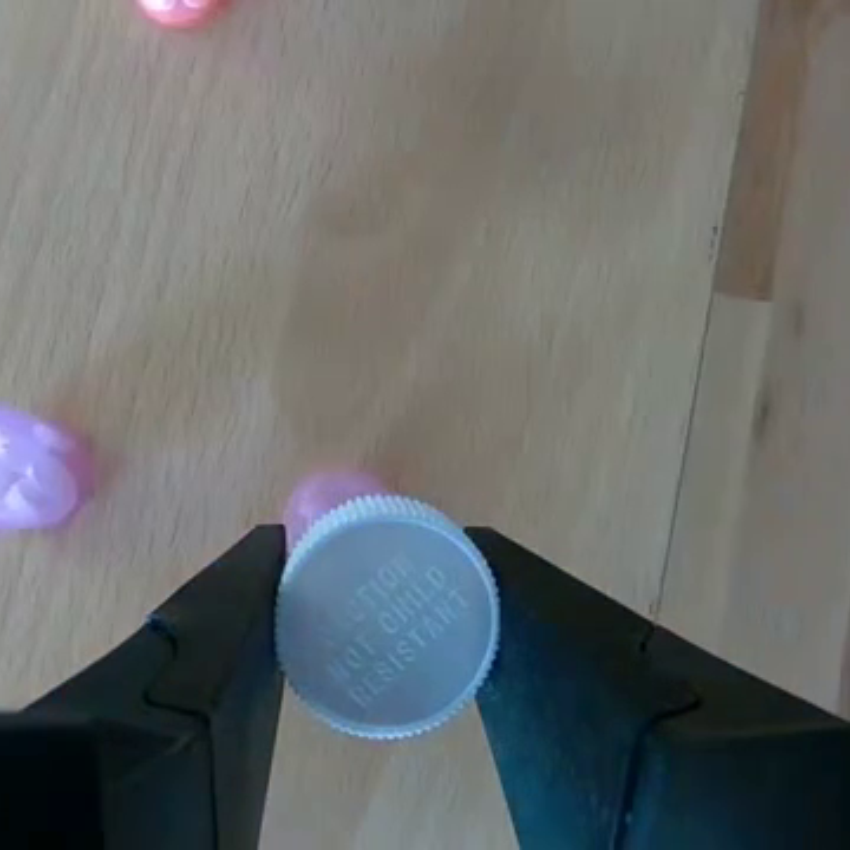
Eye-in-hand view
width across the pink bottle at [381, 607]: 26 mm
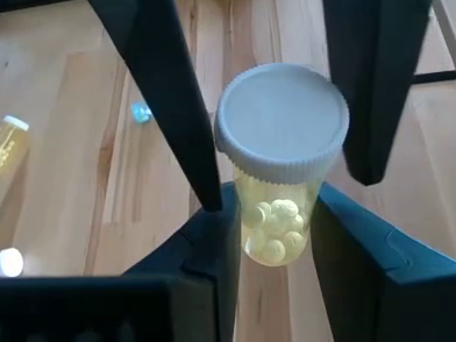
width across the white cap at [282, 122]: 26 mm
